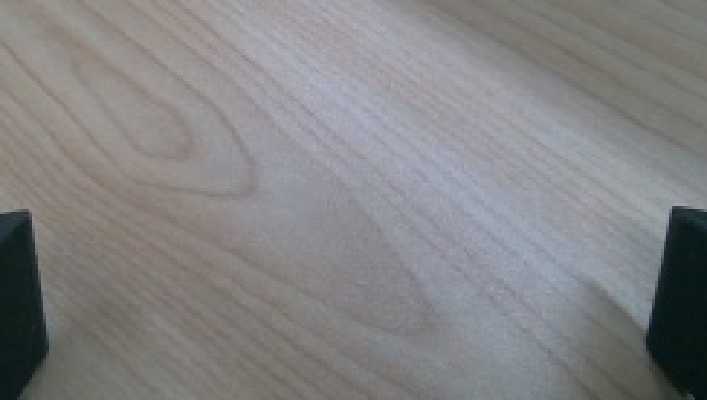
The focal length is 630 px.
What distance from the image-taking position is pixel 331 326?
0.280 feet

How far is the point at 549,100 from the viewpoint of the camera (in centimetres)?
10.5

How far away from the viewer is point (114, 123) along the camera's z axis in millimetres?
95

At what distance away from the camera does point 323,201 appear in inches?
3.67

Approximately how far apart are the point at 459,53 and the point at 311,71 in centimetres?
2.5

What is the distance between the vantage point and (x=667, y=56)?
112 millimetres

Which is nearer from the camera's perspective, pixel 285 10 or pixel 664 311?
pixel 664 311

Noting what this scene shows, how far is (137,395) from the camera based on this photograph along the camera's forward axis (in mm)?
79

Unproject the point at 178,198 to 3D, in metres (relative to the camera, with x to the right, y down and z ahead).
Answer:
(-0.026, 0.000, 0.091)

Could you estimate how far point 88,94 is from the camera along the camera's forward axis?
9.7cm

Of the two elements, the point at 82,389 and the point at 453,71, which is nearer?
the point at 82,389

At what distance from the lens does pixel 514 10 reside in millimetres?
114

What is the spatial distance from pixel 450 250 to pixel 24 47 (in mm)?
77

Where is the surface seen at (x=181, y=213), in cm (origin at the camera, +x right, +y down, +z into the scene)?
(-2.5, 0.2, 9.0)

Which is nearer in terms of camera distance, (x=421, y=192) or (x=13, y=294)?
(x=13, y=294)

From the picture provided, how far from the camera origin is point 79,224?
88mm

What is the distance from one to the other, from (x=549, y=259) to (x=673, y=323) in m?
0.019

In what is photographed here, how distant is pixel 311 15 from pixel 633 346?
0.233 feet

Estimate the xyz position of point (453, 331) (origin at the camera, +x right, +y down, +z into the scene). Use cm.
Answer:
(1.3, 1.8, 8.7)

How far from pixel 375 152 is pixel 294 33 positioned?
2.7 centimetres
